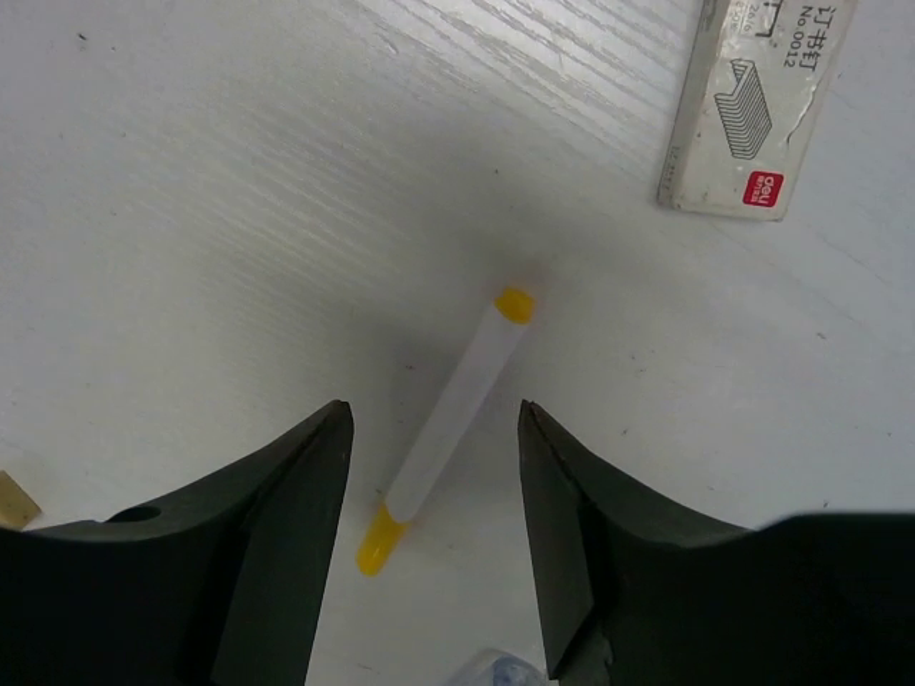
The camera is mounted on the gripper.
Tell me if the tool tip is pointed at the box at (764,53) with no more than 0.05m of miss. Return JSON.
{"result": false}
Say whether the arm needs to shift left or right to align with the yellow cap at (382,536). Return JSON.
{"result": "left"}
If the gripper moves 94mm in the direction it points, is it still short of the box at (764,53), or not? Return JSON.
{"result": false}
